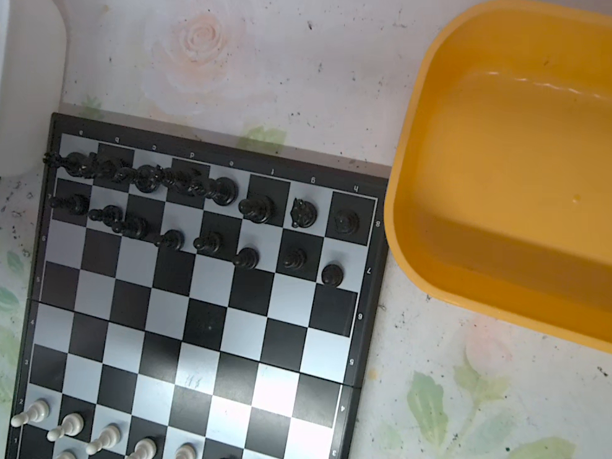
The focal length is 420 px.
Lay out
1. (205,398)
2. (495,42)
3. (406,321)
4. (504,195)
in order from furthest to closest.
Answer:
(205,398)
(406,321)
(504,195)
(495,42)

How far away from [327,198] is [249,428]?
0.172 meters

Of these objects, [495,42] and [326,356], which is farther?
[326,356]

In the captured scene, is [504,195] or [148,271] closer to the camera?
[504,195]

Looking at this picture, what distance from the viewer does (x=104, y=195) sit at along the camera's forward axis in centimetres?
34.8

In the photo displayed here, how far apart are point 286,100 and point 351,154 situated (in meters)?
0.065

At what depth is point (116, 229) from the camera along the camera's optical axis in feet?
1.049

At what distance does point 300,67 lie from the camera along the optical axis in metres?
0.324

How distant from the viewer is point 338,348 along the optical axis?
29.9 centimetres

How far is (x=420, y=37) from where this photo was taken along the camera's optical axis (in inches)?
11.85

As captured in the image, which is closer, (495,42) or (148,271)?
(495,42)

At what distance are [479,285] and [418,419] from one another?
107 millimetres

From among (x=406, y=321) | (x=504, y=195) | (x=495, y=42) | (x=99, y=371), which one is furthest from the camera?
(x=99, y=371)

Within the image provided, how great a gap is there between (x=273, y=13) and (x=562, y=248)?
269 millimetres

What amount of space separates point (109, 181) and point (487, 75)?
11.55 inches

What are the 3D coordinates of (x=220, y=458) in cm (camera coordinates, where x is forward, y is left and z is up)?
(32.2, 6.4, -16.5)

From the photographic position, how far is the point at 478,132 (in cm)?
28.6

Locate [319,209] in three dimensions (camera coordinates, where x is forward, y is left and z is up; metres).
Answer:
(0.303, -0.011, 0.012)

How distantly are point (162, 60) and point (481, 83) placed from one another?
24.8 centimetres

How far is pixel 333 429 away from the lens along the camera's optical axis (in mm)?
299

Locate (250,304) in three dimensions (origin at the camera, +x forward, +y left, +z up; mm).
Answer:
(316, 40, -53)

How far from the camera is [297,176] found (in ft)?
1.007

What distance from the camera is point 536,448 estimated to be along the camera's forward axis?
276mm
